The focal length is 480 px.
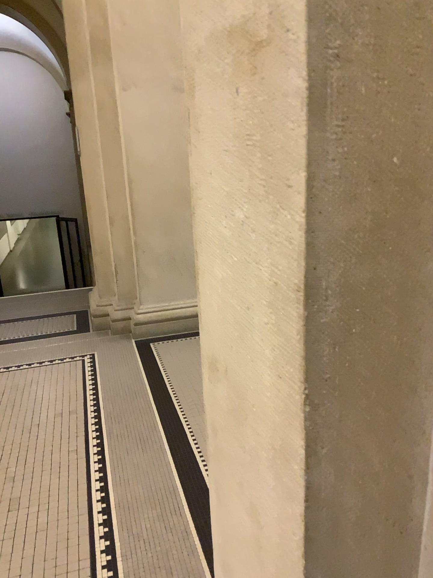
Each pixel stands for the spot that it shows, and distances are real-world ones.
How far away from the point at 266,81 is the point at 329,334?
0.30m

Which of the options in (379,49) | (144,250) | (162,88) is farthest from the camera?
(144,250)

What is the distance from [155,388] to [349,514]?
2.78m

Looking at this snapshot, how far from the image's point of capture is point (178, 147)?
3.96 meters

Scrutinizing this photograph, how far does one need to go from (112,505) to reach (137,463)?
0.31 metres

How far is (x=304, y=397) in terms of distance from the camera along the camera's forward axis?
56cm

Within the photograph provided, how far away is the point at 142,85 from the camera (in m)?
3.85

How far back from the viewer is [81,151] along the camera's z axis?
13.7ft

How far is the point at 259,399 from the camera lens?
72cm

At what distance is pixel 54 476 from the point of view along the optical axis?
2443mm

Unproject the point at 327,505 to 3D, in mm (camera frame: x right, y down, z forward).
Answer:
(143, 286, 615)

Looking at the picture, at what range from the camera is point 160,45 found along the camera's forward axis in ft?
12.3

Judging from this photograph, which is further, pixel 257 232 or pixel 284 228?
pixel 257 232

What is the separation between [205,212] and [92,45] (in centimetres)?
362

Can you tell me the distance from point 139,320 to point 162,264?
0.58m

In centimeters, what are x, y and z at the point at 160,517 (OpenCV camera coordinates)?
(-25, 104, 213)

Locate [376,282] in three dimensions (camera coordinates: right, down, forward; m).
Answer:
(0.19, 0.00, 0.55)

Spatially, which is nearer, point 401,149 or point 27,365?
point 401,149

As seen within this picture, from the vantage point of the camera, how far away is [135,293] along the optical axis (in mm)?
4309

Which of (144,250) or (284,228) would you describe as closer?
(284,228)

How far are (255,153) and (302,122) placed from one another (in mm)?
143

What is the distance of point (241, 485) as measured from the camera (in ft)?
2.88

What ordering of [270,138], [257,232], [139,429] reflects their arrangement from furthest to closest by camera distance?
[139,429]
[257,232]
[270,138]
